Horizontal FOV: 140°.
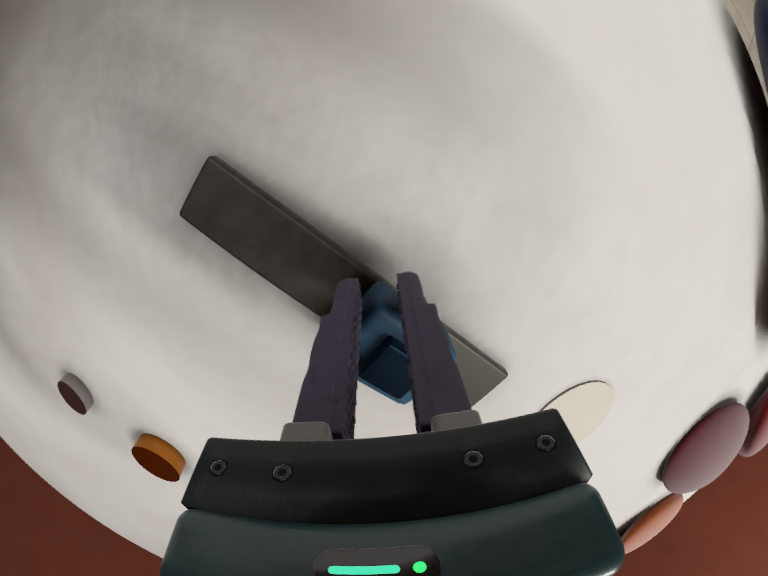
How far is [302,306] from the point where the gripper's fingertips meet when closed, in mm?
65

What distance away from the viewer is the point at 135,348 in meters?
0.217

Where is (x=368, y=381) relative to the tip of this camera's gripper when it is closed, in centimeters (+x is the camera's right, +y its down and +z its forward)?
(-0.6, 4.9, -0.7)

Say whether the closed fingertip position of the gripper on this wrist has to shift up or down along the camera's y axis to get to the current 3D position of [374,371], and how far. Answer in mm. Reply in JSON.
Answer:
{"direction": "down", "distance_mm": 42}

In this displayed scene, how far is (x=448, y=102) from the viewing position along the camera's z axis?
0.156 metres

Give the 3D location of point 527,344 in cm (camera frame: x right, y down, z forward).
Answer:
(11.2, 4.4, 22.7)

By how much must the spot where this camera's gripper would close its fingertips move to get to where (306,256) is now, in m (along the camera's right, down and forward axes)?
(-0.043, -0.019, 0.013)

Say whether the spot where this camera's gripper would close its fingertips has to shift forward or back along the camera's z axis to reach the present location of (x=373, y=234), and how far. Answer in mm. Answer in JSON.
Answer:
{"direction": "forward", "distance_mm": 19}

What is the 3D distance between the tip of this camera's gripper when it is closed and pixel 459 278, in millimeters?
62

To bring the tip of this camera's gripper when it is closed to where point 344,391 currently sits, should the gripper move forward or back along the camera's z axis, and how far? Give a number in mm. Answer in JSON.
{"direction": "back", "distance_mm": 80}

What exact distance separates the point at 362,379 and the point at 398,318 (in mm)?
44

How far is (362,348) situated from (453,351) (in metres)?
0.051

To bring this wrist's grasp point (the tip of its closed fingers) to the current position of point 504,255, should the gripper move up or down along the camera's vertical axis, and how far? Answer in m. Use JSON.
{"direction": "up", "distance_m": 0.022}

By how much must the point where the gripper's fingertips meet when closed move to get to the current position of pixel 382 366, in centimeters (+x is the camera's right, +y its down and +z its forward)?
(0.2, 3.9, -1.1)

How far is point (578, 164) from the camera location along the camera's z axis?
17.1 cm

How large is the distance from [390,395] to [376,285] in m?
0.066

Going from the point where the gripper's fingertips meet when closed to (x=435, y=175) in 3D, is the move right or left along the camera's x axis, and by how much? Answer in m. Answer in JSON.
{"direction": "right", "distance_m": 0.033}

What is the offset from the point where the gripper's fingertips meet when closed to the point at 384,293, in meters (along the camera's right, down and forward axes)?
(0.003, 0.002, 0.000)

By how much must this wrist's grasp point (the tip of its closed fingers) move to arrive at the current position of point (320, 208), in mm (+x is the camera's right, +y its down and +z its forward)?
(-35, -48, 11)

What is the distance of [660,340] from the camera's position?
0.240 meters
